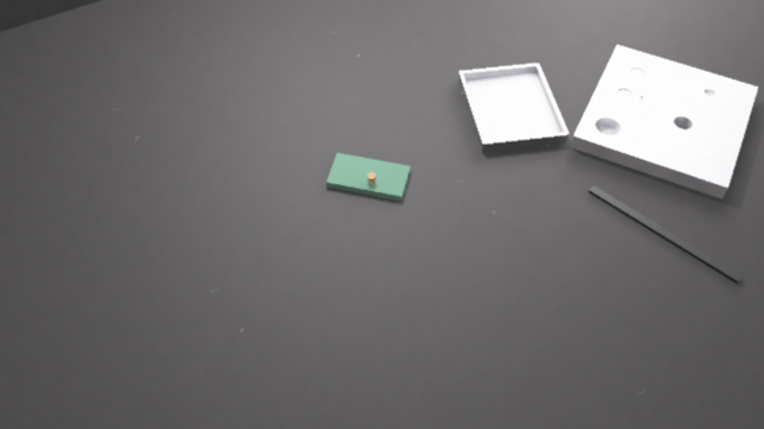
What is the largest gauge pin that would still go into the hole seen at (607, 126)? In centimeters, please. 3
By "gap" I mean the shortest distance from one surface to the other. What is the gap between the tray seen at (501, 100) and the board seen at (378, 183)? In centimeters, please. 10
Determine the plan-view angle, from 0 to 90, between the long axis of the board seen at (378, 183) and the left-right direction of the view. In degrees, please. 13
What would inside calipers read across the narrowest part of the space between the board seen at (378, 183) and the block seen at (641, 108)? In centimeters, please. 21
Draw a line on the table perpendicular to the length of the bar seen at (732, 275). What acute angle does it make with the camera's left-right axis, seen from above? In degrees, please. 49
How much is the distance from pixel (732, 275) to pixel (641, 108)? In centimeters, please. 25
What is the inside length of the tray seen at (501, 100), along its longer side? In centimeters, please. 13
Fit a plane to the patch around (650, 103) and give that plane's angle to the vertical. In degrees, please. 90
